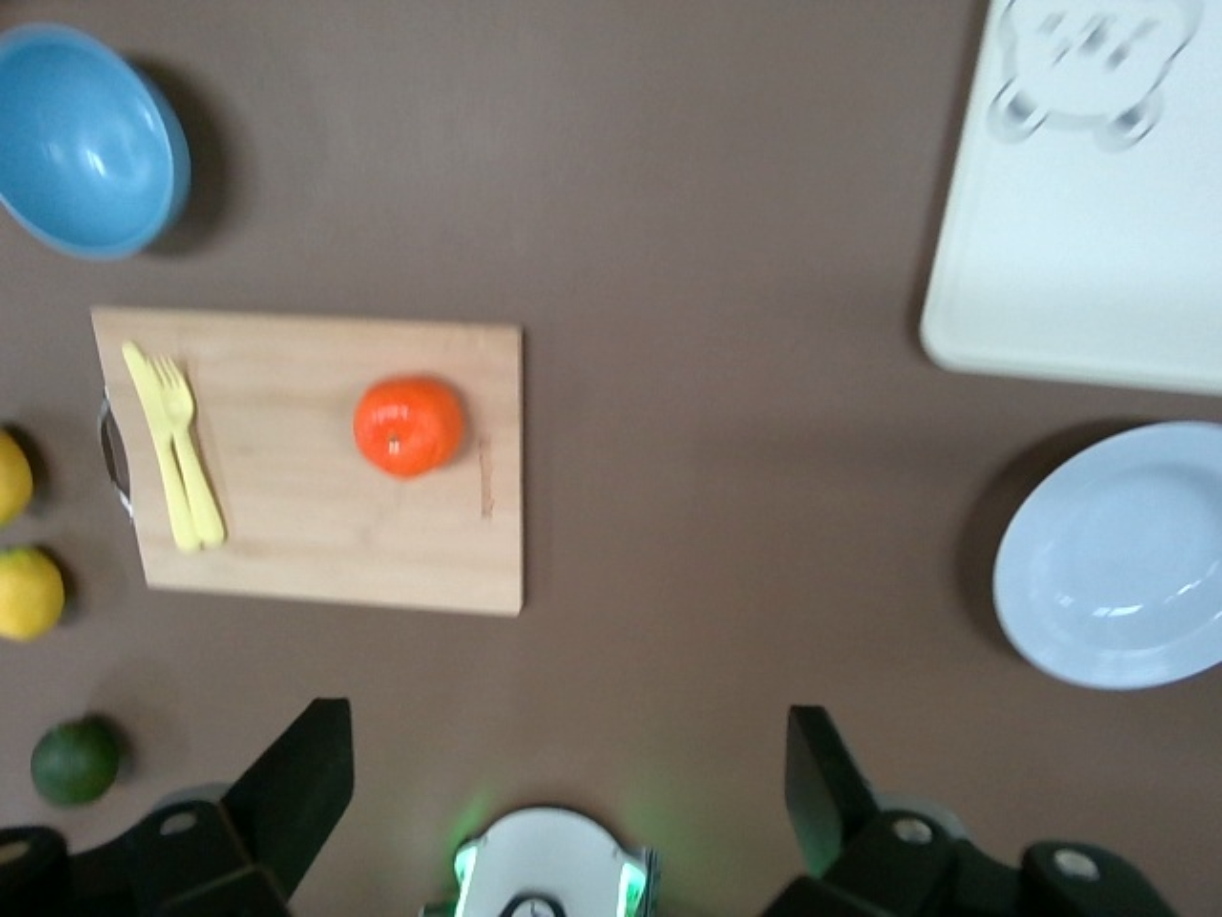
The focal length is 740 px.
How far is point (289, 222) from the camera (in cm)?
53.5
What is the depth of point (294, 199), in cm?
52.9
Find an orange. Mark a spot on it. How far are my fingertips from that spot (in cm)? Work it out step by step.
Where the fingertips would meet: at (570, 746), depth ~ 16.4 cm
Orange: at (409, 428), depth ~ 51.1 cm
Forward = object depth - fingertip depth = 51.1 - 16.4 = 34.7 cm
Right of the fingertips ~ -13.3 cm
Down from the fingertips ~ -8.8 cm
Distance = sqrt(forward**2 + right**2 + down**2) = sqrt(34.7**2 + (-13.3)**2 + (-8.8)**2) = 38.2 cm
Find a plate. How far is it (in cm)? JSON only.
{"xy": [1110, 558], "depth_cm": 57.6}
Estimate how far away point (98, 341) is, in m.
0.568
